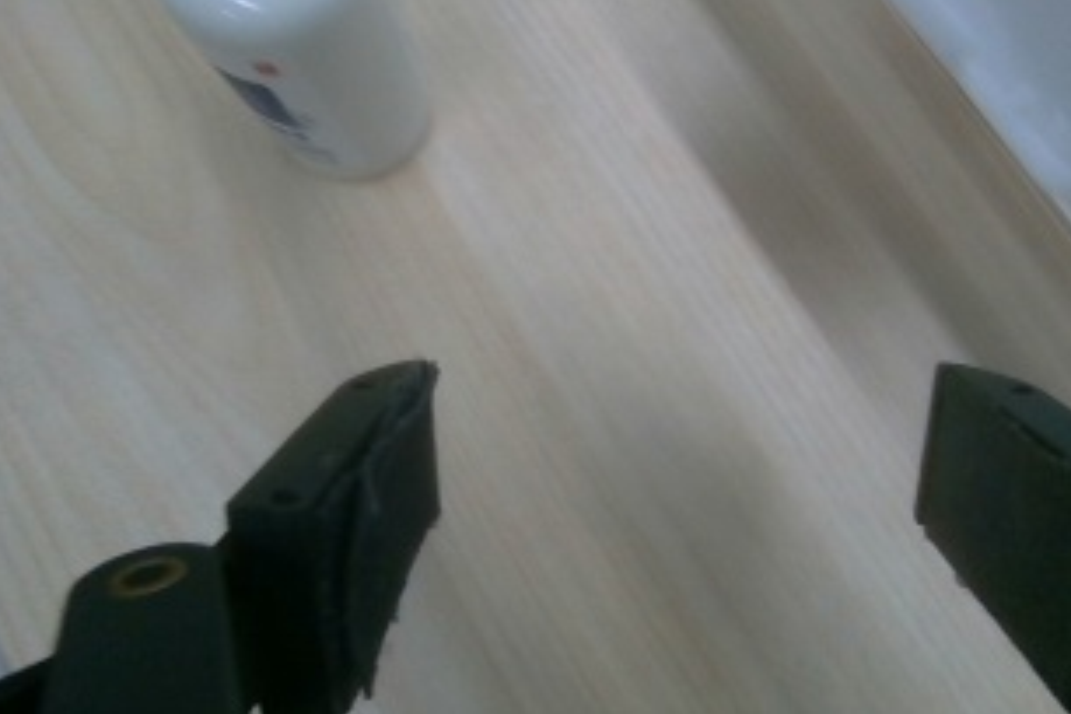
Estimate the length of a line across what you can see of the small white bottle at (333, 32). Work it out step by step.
True span ≈ 2.9 cm
Edge pixels: (218, 71), (397, 12)
Span in pixels = √((397 - 218)² + (71 - 12)²) = 188 px
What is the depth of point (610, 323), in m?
0.147
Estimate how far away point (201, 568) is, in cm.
6.4
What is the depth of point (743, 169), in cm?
15.3
